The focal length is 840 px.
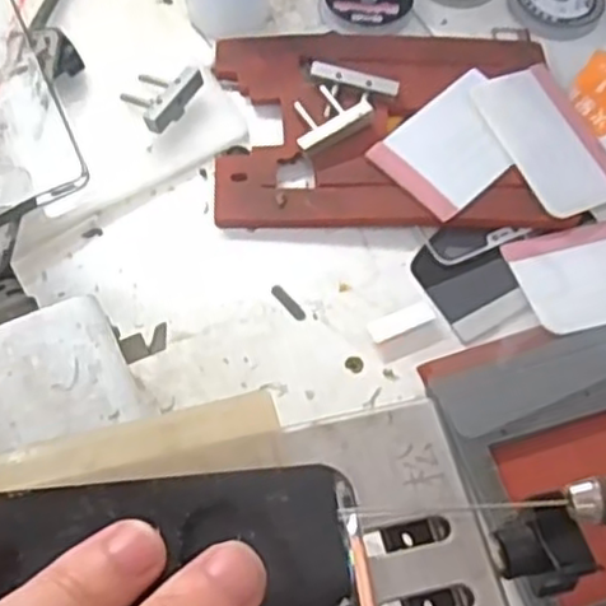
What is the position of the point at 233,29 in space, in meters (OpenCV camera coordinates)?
(-0.037, -0.143, 0.433)

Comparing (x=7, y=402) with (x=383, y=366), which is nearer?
(x=7, y=402)

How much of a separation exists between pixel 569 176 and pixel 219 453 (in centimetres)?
27.5

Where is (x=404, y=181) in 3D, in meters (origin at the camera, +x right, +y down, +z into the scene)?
(0.046, -0.057, 0.396)

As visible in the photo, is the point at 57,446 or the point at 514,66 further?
the point at 514,66

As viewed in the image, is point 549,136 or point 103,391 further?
point 549,136

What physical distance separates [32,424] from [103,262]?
0.132m

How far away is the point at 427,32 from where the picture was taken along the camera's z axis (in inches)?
17.83

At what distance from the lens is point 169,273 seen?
1.249 feet

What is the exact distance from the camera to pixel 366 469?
0.648 ft

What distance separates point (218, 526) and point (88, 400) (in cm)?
9.8

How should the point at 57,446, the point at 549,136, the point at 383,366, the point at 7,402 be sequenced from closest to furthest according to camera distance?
1. the point at 57,446
2. the point at 7,402
3. the point at 383,366
4. the point at 549,136

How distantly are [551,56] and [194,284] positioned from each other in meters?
0.225

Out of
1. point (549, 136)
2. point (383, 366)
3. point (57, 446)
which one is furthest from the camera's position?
point (549, 136)

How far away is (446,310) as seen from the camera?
0.385 m

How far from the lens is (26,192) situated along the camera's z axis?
347 millimetres

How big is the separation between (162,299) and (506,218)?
162 millimetres

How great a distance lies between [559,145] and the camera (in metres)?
0.414

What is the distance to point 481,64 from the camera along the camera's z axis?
432 mm

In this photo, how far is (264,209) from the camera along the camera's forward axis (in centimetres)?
38.9

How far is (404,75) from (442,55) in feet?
0.091

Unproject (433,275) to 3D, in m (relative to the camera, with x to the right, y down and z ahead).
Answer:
(0.058, -0.013, 0.392)

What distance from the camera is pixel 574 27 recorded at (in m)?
0.454
